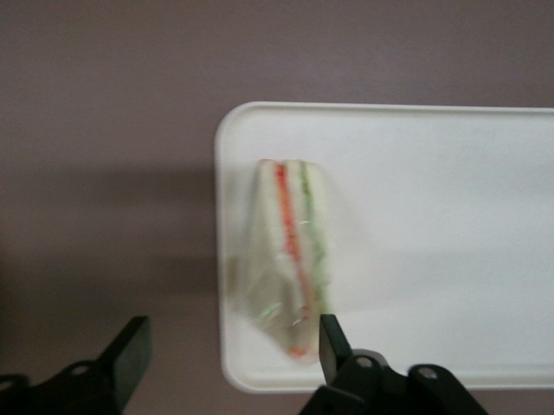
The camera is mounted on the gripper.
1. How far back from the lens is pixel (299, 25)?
26.0 centimeters
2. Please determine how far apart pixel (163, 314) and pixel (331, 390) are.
26.0 centimeters
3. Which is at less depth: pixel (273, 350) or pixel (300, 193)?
pixel (300, 193)
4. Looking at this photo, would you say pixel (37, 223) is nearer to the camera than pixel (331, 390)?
no
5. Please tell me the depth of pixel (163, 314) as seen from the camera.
31.3 centimeters
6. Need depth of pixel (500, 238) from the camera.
30.4 centimeters
